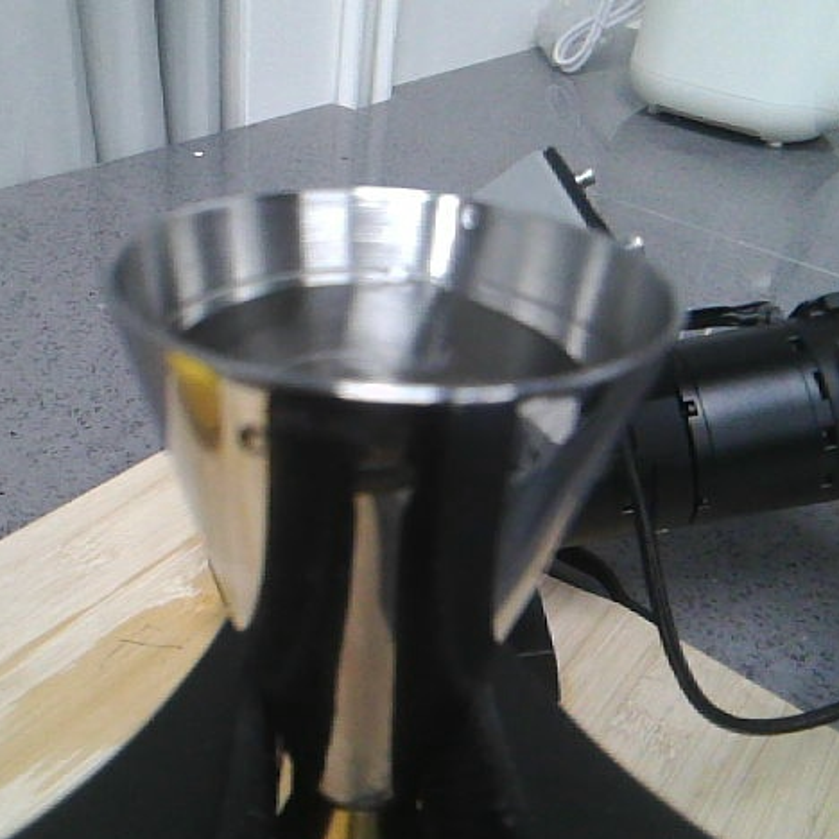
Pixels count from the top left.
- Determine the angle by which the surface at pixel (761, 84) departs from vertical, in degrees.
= 2
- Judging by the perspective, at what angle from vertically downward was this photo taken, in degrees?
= 54
